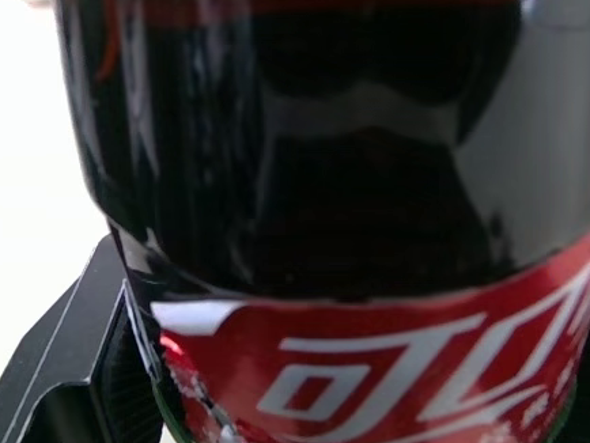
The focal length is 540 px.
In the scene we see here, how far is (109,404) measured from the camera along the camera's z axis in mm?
61

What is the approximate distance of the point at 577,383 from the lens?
0.071 m

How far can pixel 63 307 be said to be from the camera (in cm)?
6.7

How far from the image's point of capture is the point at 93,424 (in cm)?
6.1

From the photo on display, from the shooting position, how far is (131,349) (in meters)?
0.065

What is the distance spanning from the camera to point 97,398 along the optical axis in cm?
5.9

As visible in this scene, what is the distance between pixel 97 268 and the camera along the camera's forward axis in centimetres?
7.2

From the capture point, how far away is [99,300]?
67 millimetres
